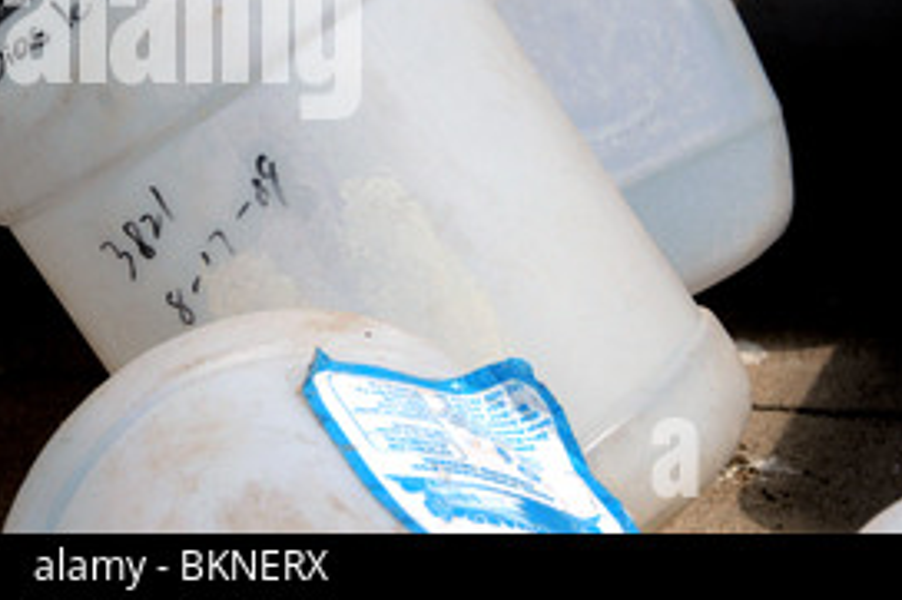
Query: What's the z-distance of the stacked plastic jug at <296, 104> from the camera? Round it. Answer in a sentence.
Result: From the lens, the stacked plastic jug at <296, 104> is about 96 cm away.
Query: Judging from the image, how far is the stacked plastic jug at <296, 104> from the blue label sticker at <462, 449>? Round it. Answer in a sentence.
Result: The distance of the stacked plastic jug at <296, 104> from the blue label sticker at <462, 449> is about 16 cm.
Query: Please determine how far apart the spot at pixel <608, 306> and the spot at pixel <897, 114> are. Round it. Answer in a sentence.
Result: The spot at pixel <608, 306> and the spot at pixel <897, 114> are 34 cm apart.
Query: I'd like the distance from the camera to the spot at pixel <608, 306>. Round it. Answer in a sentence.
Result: Along the camera's viewing axis, the spot at pixel <608, 306> is 98 cm out.
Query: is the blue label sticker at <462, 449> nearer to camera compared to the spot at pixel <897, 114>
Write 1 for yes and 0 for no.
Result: 1
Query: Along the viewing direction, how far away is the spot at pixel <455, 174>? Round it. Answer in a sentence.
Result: The range from the camera to the spot at pixel <455, 174> is 97 cm.
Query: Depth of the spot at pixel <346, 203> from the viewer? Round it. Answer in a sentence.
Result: The depth of the spot at pixel <346, 203> is 96 cm.
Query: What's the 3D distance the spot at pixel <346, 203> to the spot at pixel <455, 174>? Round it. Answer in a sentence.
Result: The distance of the spot at pixel <346, 203> from the spot at pixel <455, 174> is about 3 cm.
